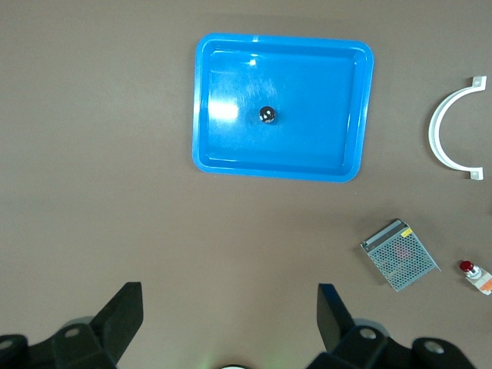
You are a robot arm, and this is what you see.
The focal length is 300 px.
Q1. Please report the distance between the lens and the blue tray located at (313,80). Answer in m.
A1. Estimated at 0.587 meters.

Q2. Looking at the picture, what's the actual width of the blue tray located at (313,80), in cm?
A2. Something like 33.2 centimeters.

